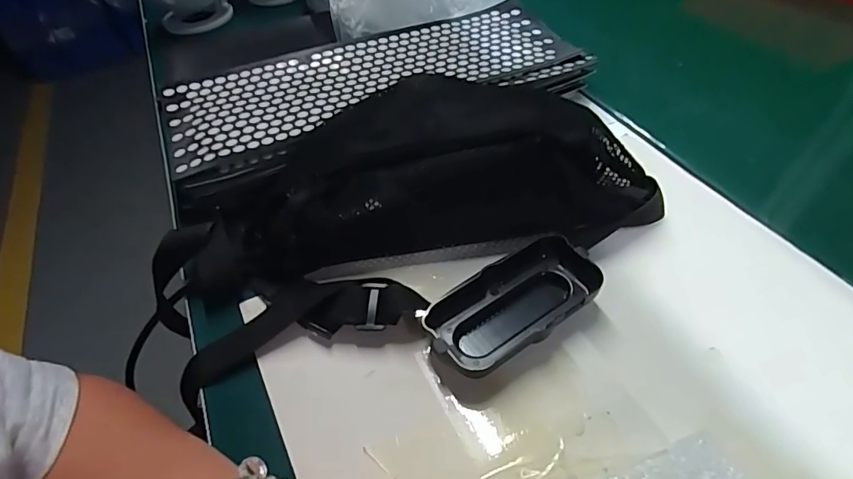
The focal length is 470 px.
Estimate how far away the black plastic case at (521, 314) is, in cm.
29.6
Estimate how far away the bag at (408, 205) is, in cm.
32.9
